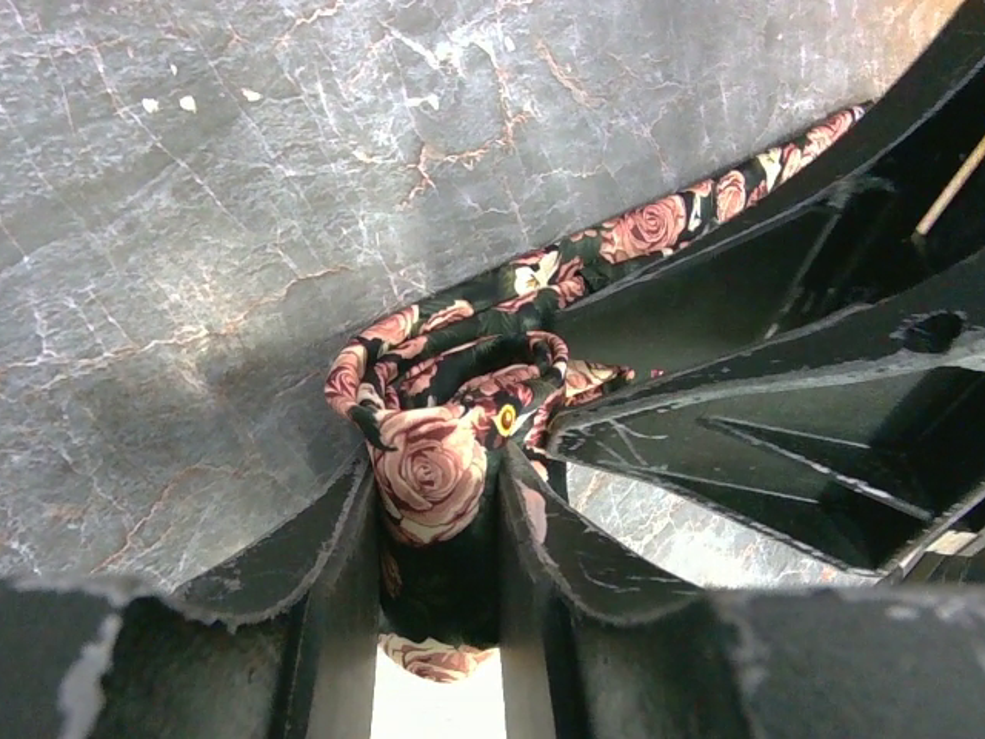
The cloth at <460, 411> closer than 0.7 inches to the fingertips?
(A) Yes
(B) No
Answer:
(B) No
